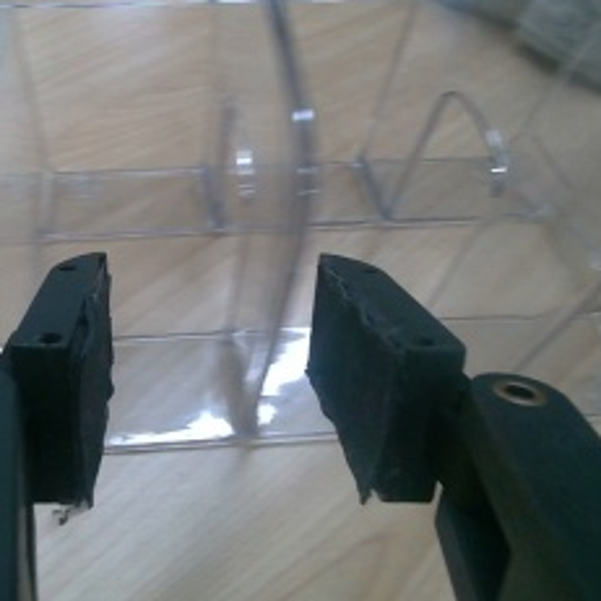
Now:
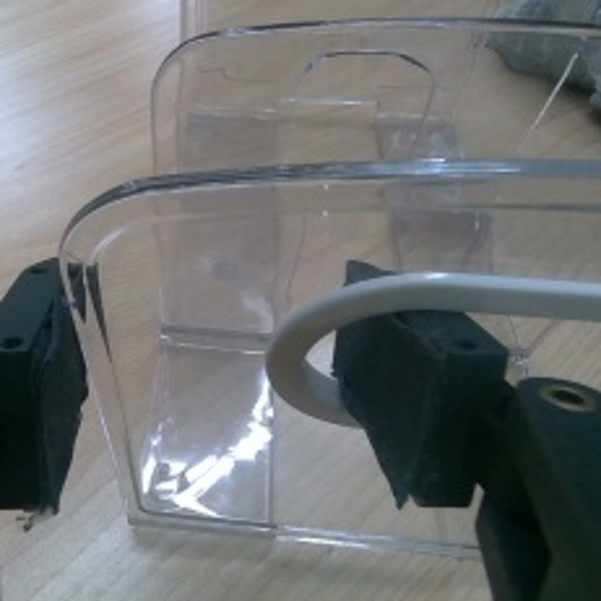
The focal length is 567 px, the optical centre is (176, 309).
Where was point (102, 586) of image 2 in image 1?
hidden
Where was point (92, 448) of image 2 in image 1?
hidden
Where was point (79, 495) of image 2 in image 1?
hidden
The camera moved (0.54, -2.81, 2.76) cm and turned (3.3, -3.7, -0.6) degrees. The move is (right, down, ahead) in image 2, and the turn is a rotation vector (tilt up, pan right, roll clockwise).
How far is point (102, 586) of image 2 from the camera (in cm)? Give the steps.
Same point in image 1: hidden, so can't triangulate
Depth ≈ 17.4 cm
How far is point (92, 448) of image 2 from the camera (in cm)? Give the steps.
Same point in image 1: hidden, so can't triangulate
Depth ≈ 20.2 cm
